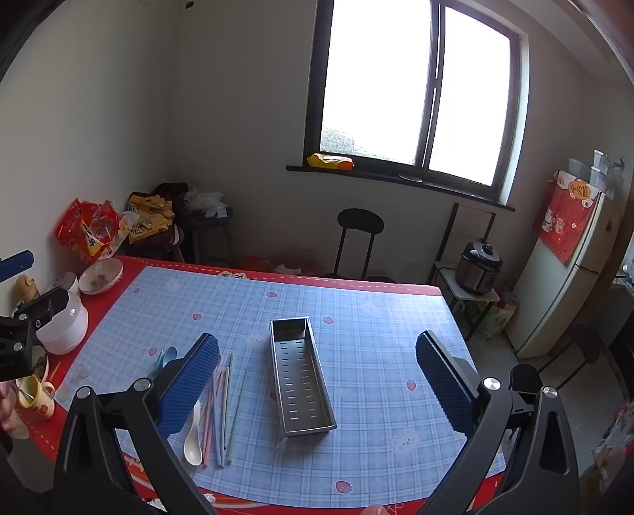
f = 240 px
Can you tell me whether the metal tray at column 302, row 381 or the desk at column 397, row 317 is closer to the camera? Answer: the metal tray
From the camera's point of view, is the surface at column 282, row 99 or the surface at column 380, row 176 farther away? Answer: the surface at column 380, row 176
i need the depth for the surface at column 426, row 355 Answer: 9.5 cm
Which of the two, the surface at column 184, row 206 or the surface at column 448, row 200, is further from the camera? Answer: the surface at column 448, row 200
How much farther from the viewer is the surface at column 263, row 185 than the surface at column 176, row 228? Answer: 28.8 cm
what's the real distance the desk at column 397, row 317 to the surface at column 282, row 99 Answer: 117.7 cm
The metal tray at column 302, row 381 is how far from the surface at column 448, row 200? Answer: 136.3 cm
